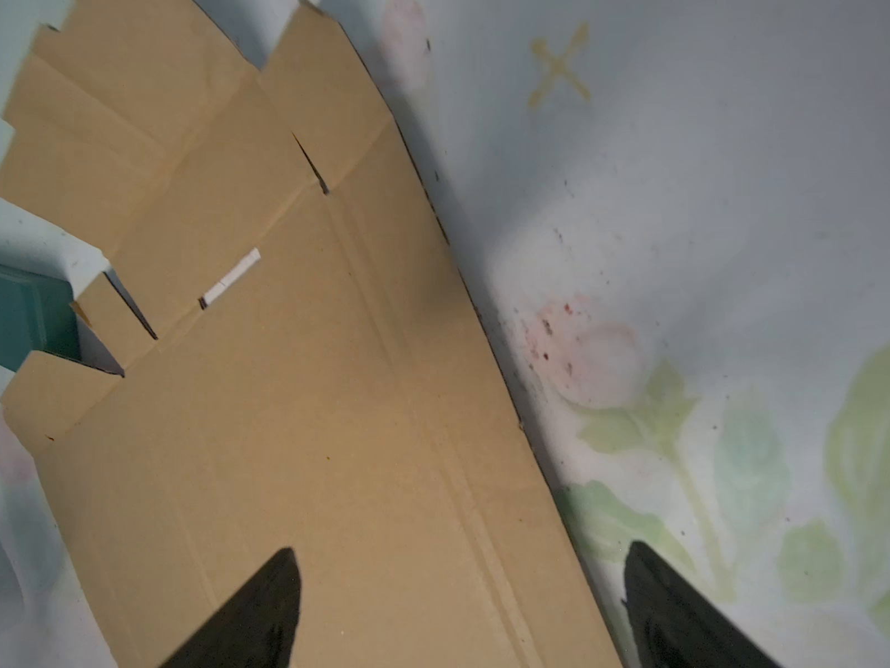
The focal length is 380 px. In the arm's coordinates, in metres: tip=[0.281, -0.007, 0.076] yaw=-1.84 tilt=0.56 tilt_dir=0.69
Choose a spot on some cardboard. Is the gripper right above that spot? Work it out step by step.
Cardboard: pixel (290, 433)
Where the gripper would land: (526, 460)
Error right in the image: about -0.132 m
Error up in the image: about -0.010 m (measured parallel to the ground, though from here the point appears above the landing spot)
Image right, in the arm's axes = (cos(yaw), sin(yaw)) = (cos(-1.84), sin(-1.84)) = (-0.266, -0.964)
Image up, in the arm's axes = (-sin(yaw), cos(yaw)) = (0.964, -0.266)
Move = error right * image right + error up * image up = -0.132 * (-0.266, -0.964) + (-0.010) * (0.964, -0.266) = (0.025, 0.130) m
Target = tip + move = (0.281, -0.007) + (0.025, 0.130) = (0.306, 0.123) m
Distance to move = sqrt(0.025^2 + 0.130^2) = 0.132 m
Lined up (within 0.02 m)? 0.132 >= 0.02, so no
